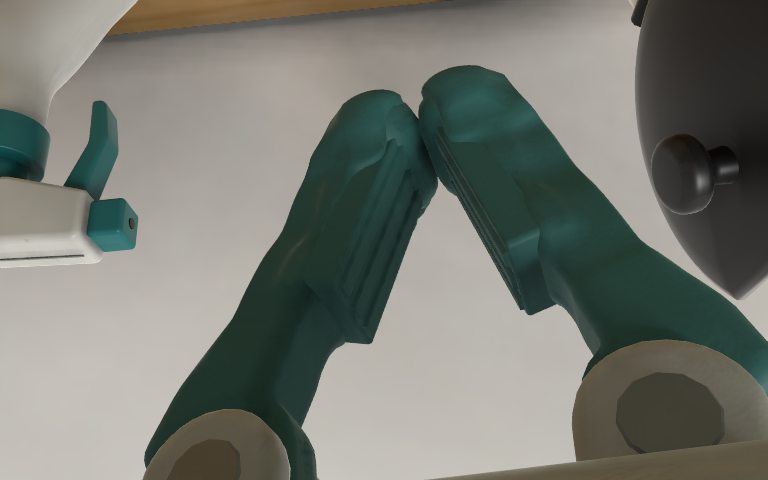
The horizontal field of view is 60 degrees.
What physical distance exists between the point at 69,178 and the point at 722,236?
0.239m

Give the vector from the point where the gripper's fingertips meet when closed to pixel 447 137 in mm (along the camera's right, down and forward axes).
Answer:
(2, 5, -18)

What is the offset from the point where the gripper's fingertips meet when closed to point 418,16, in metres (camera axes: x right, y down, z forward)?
(0.019, -0.151, 0.391)

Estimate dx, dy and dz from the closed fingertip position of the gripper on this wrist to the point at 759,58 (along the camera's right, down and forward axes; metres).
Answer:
(0.091, -0.027, 0.054)

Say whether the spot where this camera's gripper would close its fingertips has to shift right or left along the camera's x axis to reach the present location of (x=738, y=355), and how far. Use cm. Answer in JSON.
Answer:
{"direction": "right", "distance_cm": 2.7}

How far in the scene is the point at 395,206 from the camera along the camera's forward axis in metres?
0.107

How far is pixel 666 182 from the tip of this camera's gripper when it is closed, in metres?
0.109

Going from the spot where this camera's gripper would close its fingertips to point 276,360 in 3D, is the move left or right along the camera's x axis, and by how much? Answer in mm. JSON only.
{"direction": "left", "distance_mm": 22}

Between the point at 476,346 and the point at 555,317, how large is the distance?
5.0 cm

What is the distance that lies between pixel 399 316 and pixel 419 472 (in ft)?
0.294

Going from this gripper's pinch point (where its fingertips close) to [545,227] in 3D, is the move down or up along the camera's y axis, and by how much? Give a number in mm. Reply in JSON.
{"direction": "down", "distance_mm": 19}

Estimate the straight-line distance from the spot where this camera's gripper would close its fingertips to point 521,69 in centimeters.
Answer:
38.6

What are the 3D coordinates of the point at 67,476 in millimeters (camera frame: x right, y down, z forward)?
(-174, 130, 364)

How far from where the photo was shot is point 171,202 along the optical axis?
0.444 meters

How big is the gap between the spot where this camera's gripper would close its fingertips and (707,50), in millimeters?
120

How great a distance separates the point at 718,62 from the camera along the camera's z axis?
19.2cm

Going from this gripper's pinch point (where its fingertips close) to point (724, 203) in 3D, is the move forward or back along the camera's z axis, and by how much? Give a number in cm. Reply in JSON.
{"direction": "forward", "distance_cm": 8.4}

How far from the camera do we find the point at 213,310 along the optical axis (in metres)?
0.406

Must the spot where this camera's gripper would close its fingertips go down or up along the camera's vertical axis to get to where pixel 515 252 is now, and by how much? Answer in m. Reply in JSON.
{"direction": "down", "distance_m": 0.022}

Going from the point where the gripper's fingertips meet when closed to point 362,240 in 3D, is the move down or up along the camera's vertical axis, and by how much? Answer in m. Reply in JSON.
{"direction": "down", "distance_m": 0.021}
